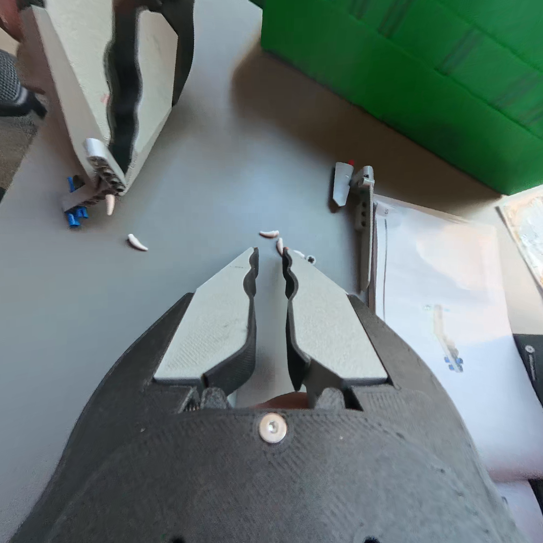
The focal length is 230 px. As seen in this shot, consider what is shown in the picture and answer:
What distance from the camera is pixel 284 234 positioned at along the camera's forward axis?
164mm

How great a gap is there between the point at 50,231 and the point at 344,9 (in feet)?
0.758

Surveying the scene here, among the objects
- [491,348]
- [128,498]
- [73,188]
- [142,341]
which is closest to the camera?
[128,498]

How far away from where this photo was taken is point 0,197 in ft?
0.970

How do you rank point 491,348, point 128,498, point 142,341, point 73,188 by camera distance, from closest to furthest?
point 128,498
point 142,341
point 73,188
point 491,348

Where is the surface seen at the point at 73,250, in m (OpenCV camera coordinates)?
(-0.116, -0.012, 0.133)

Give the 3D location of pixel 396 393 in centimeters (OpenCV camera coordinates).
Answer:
(3.3, 3.2, 6.0)

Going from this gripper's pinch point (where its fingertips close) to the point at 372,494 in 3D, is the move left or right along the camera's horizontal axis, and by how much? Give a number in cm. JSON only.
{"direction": "right", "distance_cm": 1.9}

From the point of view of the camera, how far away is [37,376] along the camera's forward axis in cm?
11.8

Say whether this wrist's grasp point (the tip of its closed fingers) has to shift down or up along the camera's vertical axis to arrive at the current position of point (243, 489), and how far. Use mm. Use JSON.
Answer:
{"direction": "down", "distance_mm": 54}

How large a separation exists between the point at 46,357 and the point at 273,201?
16.1 centimetres

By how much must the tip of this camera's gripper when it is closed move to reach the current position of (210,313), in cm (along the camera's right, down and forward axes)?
(-2.2, 3.0, -6.8)

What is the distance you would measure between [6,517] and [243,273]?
15.6cm

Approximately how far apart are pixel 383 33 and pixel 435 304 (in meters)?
0.190

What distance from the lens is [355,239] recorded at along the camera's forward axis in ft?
0.576

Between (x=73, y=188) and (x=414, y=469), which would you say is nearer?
(x=414, y=469)

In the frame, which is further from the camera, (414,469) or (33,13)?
(33,13)

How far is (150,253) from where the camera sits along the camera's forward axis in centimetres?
14.2

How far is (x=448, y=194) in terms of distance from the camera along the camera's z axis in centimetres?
20.5

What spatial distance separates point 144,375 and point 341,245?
5.82 inches

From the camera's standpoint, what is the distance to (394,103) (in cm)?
18.8

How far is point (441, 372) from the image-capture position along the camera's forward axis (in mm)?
153

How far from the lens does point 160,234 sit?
14.6 centimetres

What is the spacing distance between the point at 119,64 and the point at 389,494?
20.3 centimetres

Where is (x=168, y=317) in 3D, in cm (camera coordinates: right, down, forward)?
(-3.8, 1.7, 8.3)

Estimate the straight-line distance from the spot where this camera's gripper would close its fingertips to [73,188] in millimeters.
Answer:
119

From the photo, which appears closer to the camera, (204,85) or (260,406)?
(260,406)
